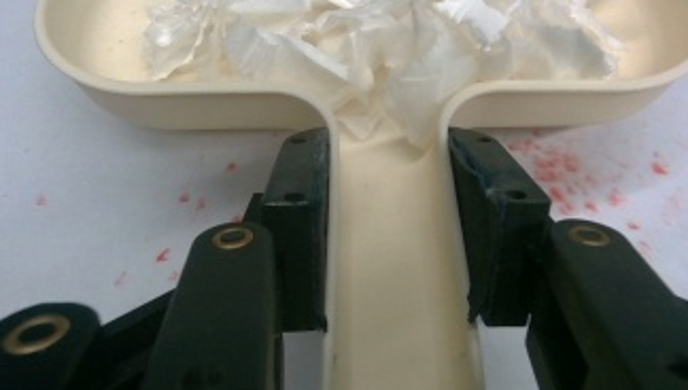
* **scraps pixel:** (389, 7)
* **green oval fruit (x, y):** Not in this picture.
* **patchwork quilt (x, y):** Not found.
